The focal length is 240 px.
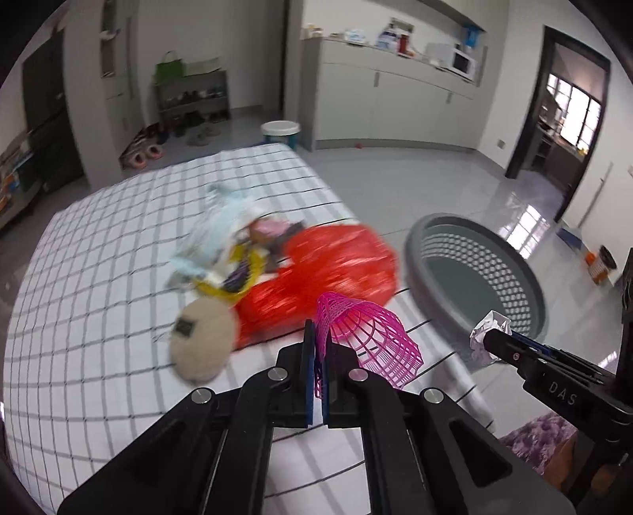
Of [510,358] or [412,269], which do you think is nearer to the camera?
[510,358]

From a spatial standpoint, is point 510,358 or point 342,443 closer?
point 510,358

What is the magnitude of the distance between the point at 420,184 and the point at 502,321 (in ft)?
4.77

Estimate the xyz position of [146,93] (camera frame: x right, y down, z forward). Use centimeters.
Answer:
(-188.1, -189.2, 165.5)

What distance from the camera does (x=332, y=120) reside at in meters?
1.43

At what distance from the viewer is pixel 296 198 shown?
0.38 metres

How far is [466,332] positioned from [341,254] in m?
0.15

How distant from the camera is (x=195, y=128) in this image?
6.591ft

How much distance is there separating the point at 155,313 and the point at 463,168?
7.745 ft

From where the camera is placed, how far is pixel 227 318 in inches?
7.72

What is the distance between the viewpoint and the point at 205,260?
0.24 metres

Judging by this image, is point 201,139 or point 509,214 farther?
point 201,139

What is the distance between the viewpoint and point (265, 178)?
16.67 inches

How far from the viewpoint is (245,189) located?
394 millimetres

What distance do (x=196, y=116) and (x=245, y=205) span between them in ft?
8.67

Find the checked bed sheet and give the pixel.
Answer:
(99,253)

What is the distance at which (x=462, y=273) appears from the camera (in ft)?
1.36

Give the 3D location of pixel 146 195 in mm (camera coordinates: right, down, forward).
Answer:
(-335, -137, 377)
